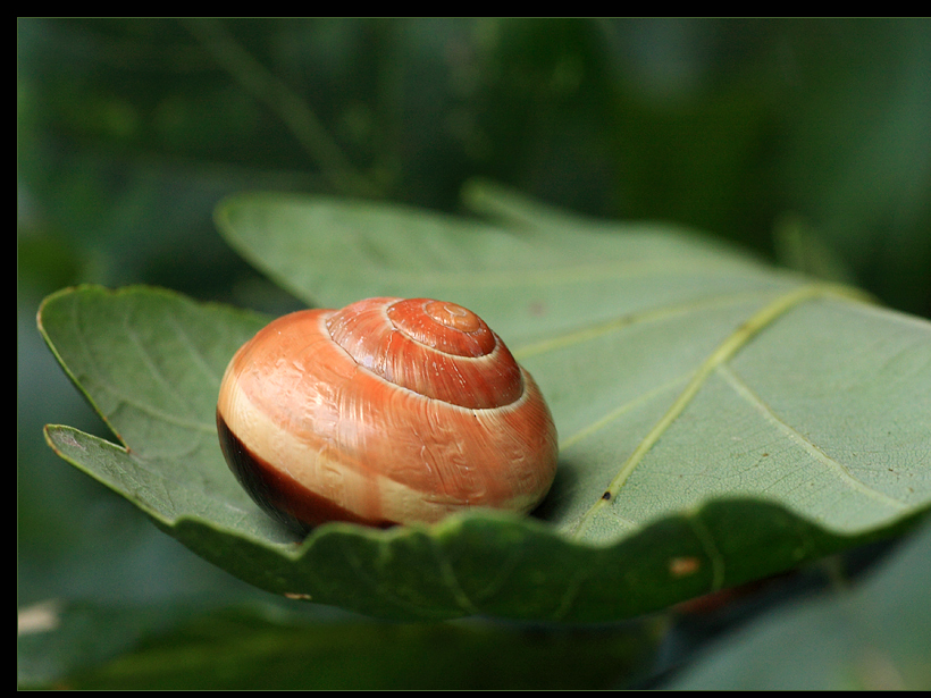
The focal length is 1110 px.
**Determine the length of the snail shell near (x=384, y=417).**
0.8 inches.

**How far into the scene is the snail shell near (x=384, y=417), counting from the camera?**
2.6 inches.

